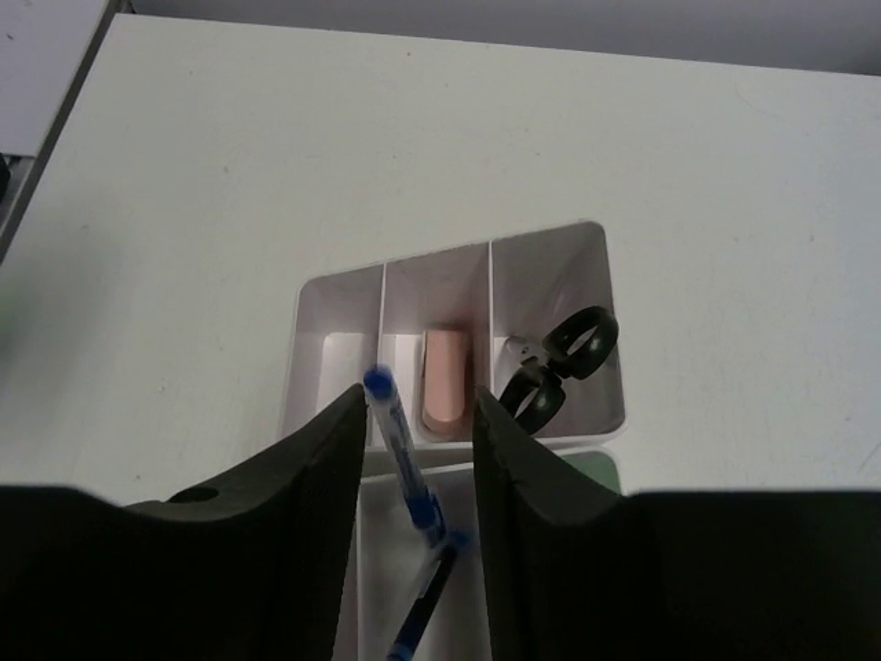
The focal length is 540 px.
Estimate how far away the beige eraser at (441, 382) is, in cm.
30.3
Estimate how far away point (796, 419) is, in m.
0.339
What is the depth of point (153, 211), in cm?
38.5
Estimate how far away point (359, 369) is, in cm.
34.1
